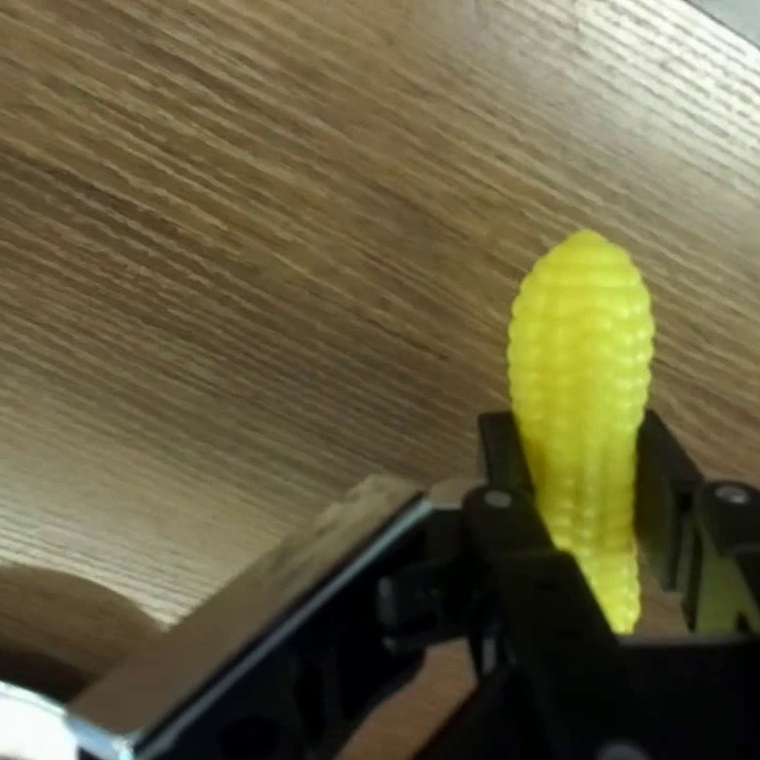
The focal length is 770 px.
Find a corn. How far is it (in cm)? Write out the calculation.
Position in the image: (583, 360)
Opposite edges: (517, 426), (637, 433)
Size in pixels = √((637 − 517)² + (433 − 426)²) = 120 px
Physical size ≈ 2.4 cm
Depth = focal length × physical size ÷ size in pixels = 770 × 2.4 ÷ 120 = 15.4 cm
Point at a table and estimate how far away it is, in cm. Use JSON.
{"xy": [195, 349], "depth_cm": 23.2}
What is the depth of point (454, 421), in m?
0.247
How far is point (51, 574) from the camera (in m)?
0.252
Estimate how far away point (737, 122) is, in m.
0.224
